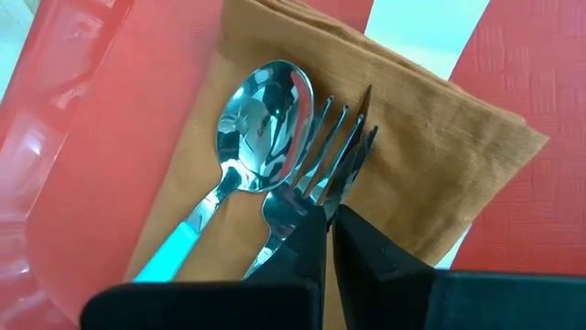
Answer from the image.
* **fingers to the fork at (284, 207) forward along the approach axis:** 1.5 cm
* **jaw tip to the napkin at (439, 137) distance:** 4.8 cm
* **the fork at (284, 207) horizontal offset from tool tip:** 1.6 cm to the left
